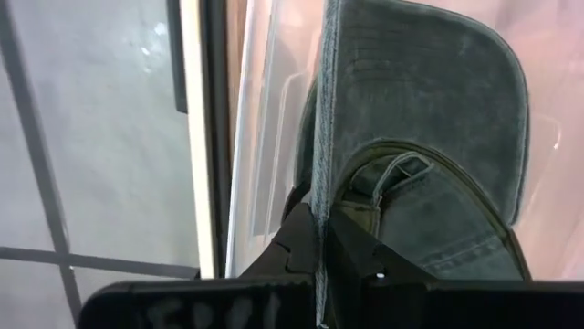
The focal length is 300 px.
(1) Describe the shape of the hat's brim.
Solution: The brim is broad and flat with rounded corners.
(2) what depth is the spot at [389, 126] at
Solution: Approximately 0.171 meters.
(3) Out of the spot at [162, 33] and the hat at [430, 137], which one is the farther away?
Solution: The spot at [162, 33] is more distant.
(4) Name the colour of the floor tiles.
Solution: The floor tiles are light grey.
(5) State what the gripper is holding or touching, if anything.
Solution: The gripper appears to be holding the edge of a hat.
